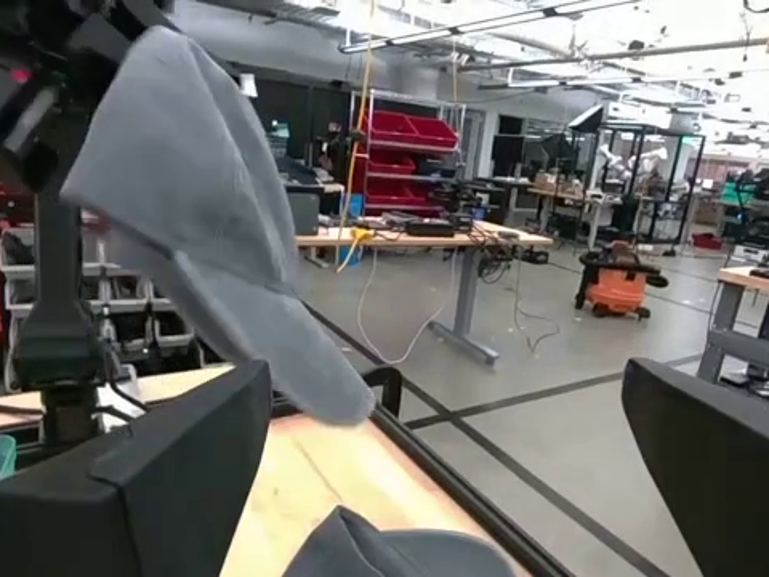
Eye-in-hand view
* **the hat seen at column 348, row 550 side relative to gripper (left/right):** Left.
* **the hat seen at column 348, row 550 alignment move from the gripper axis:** 50 mm left / 300 mm down.
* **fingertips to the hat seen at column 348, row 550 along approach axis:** 233 mm.
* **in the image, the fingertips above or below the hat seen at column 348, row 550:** Above.
